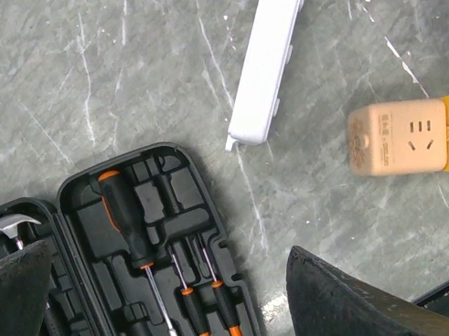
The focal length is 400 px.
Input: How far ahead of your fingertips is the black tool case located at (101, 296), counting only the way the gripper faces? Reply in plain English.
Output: 3.8 inches more.
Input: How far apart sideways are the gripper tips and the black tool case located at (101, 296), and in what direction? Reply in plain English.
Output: That's 3.1 inches left.
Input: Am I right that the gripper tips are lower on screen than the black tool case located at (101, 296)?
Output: No.
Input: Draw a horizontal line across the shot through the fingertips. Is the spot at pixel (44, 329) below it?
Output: Yes.
